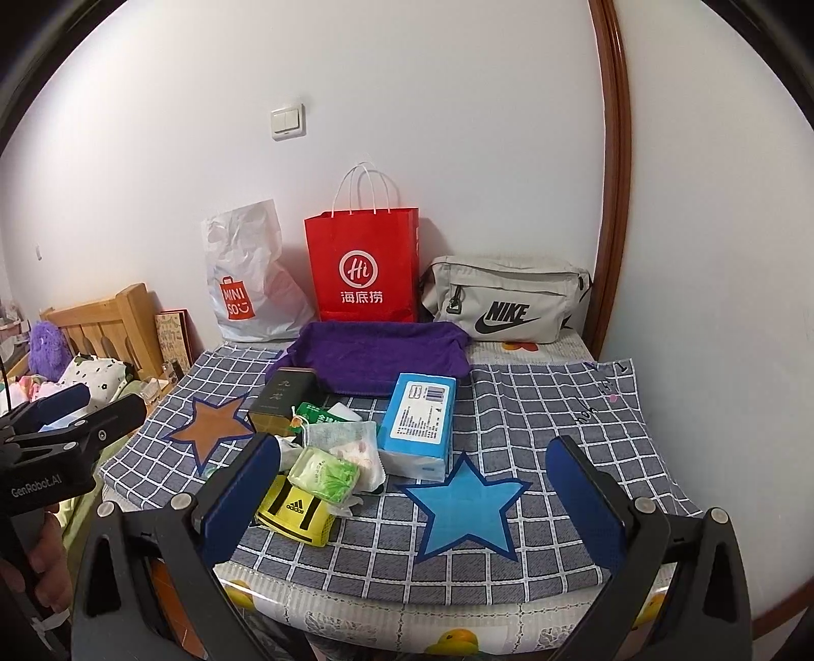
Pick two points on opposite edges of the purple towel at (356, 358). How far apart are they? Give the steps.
True span ≈ 35.7 cm
Opposite edges: (281, 358), (466, 359)
Span in the image = √((466 − 281)² + (359 − 358)²) = 185 px
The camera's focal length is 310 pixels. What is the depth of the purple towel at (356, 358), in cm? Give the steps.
Distance from the camera = focal length × true span ÷ span in the image = 310 × 35.7 ÷ 185 = 59.8 cm
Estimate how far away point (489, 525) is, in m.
0.319
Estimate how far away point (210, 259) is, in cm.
57.7
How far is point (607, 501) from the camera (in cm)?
6.5
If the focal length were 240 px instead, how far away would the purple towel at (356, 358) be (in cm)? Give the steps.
Distance from the camera = focal length × true span ÷ span in the image = 240 × 35.7 ÷ 185 = 46.3 cm
